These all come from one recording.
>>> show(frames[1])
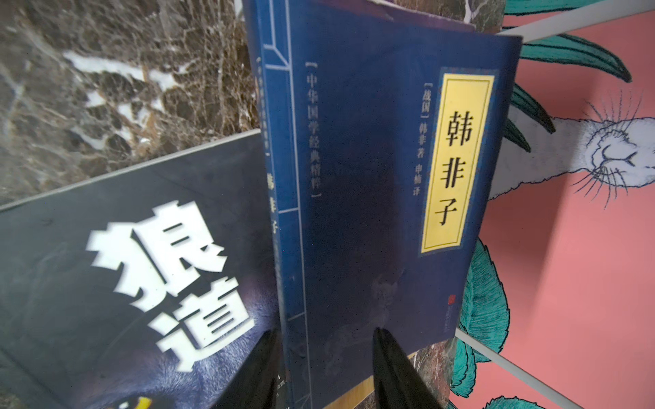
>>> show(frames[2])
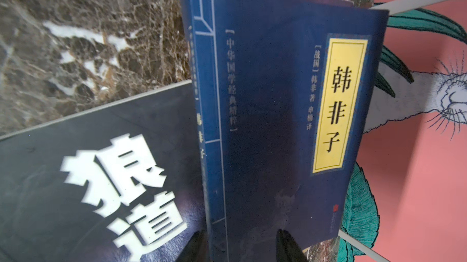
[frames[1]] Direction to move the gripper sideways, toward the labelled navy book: left.
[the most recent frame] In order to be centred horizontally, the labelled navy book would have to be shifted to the right.
